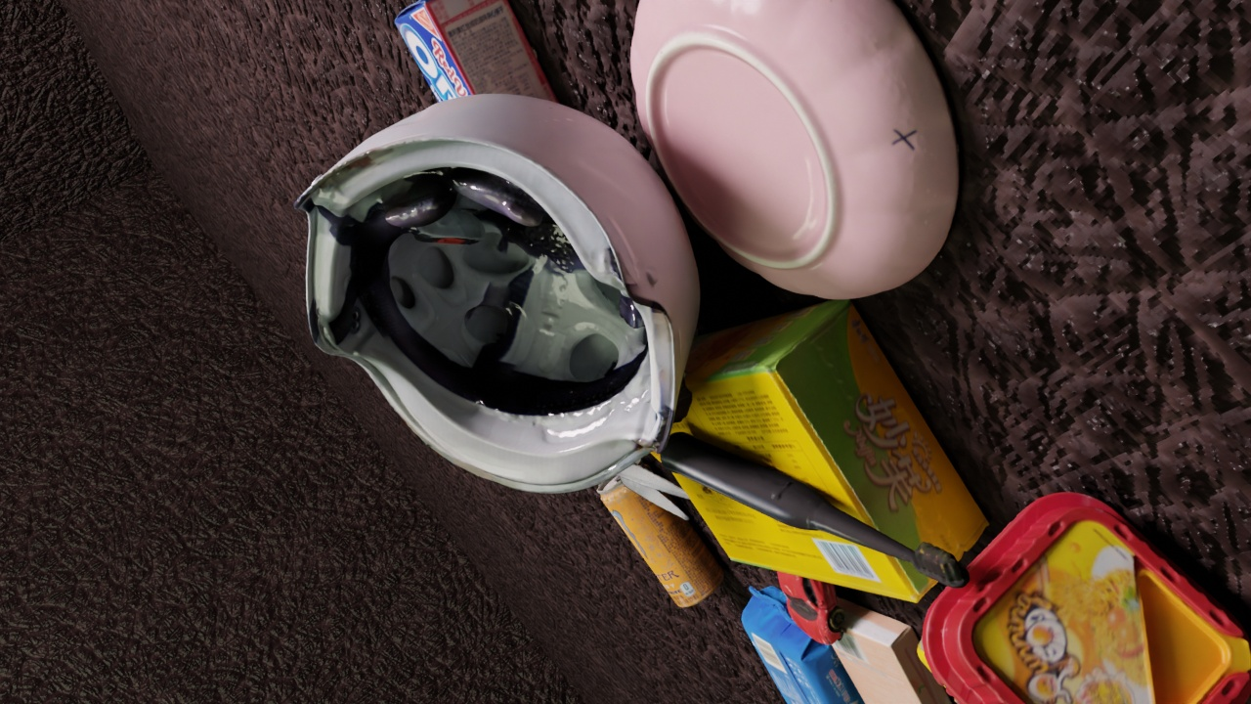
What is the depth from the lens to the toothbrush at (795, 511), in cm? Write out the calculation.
Edges: (665, 443), (967, 583)
True size across the line of sight ~ 17.8 cm
Size in the image = sqrt((967 - 665)**2 + (583 - 443)**2) = 333 px
Focal length ~ 900 px
Distance = focal length * true size / size in the image = 900 * 17.8 / 333 = 48.1 cm
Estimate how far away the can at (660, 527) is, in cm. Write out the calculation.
Edges: (625, 470), (712, 593)
True size across the line of sight ~ 15.0 cm
Size in the image = sqrt((712 - 625)**2 + (593 - 470)**2) = 151 px
Distance = focal length * true size / size in the image = 900 * 15.0 / 151 = 89.4 cm
